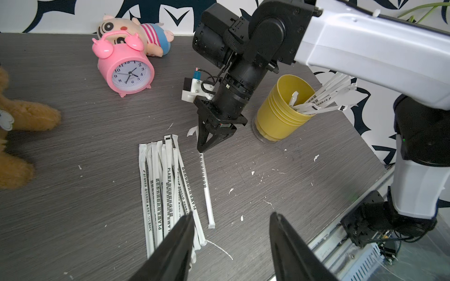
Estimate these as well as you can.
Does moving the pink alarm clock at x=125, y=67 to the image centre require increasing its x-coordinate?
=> Yes.
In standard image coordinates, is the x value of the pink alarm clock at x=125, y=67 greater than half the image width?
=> No.
